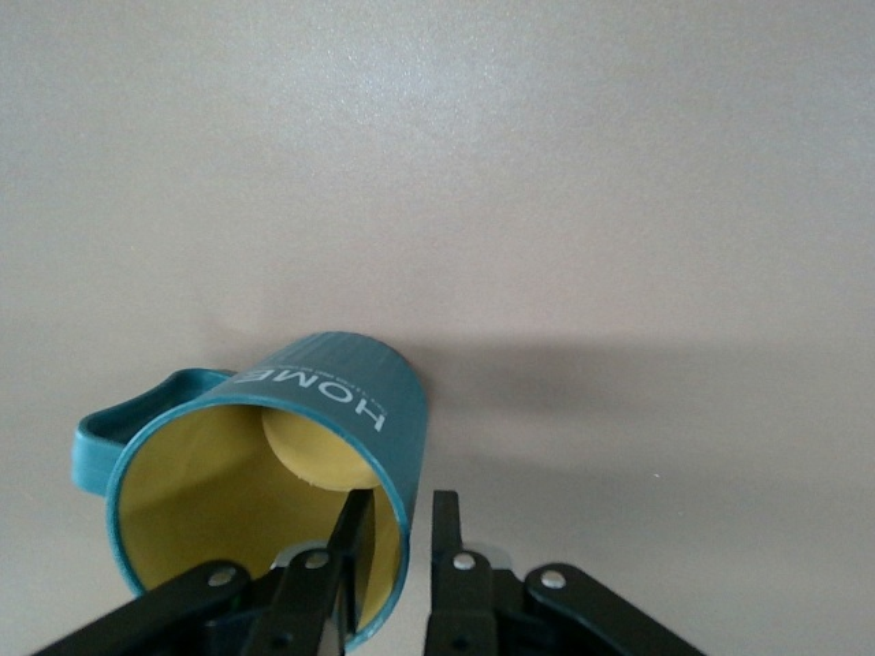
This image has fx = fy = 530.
To face the handle near 130,417 head-on, the hand should translate 94 millimetres to the left and 28 millimetres up.
The image puts the cup near 274,465 at a depth of 216 millimetres.
Counting only the direction the gripper points, the handle near 130,417 is ahead of the jaw tips by 18 millimetres.
The cup near 274,465 lies to the gripper's left.
